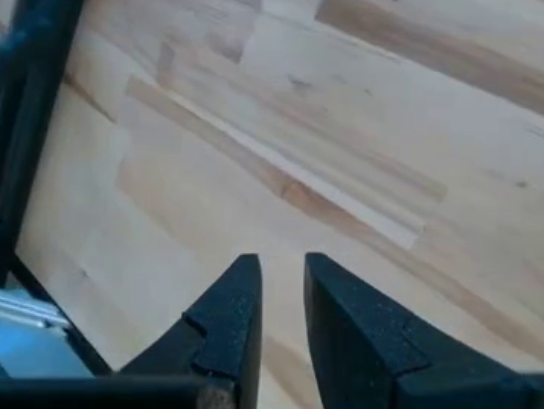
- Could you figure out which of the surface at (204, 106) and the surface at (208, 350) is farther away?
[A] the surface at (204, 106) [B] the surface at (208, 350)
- A
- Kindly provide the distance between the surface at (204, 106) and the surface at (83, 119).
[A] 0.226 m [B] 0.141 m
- B
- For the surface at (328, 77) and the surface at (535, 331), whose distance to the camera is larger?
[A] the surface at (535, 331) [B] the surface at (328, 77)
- B
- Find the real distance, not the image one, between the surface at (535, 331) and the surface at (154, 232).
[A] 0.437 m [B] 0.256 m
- B
